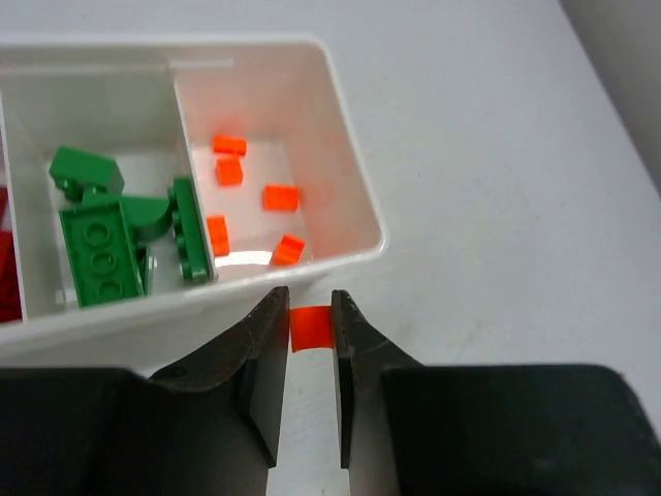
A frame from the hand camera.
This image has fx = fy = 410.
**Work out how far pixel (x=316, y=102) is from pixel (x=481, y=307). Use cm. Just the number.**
20.8

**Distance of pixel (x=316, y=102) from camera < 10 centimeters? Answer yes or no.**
No.

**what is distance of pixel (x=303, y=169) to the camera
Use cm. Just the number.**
28.9

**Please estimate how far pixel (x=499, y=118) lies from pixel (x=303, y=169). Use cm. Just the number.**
22.8

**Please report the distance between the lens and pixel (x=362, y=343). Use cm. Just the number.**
9.2

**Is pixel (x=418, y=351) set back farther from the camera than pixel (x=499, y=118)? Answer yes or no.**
No.

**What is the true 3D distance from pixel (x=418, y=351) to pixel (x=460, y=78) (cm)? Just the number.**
27.1

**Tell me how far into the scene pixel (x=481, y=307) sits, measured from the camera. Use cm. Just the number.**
33.2

